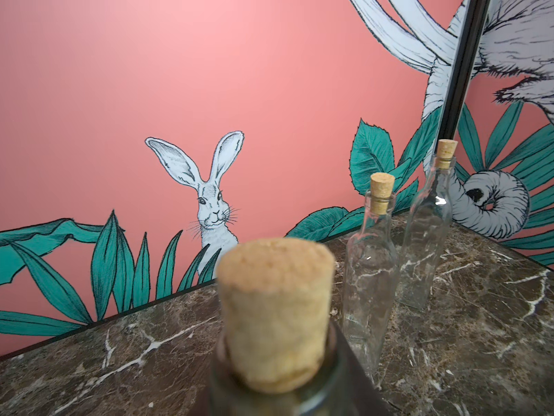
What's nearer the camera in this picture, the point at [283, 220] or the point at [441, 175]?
point at [441, 175]
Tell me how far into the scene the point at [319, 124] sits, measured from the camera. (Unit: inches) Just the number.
19.9
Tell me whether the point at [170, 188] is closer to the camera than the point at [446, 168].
No.
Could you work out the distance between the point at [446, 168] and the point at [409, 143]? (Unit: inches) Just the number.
14.6
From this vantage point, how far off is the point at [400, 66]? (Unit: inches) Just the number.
20.9
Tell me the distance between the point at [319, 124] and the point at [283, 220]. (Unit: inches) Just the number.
8.7
